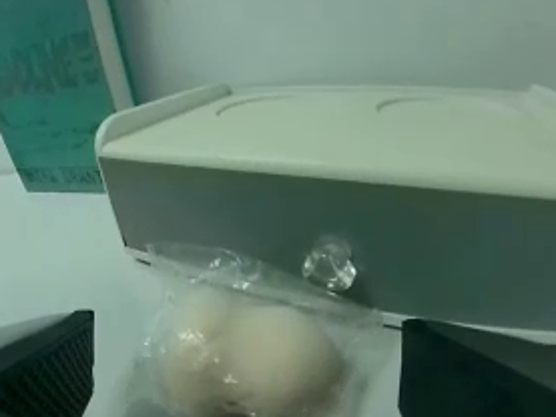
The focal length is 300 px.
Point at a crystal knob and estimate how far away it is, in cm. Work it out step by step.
Pixel: (330, 261)
Edge pixels: (308, 253), (356, 273)
Apparent size = √((356 - 308)² + (273 - 253)²) = 52 px
Physical size ≈ 1.9 cm
Distance from the camera = focal length · physical size / apparent size = 300 · 1.9 / 52 = 11.0 cm
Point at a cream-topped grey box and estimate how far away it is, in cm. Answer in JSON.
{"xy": [388, 199], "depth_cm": 9.1}
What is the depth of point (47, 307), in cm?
15.0
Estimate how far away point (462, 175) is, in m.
0.082
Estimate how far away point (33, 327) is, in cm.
6.3
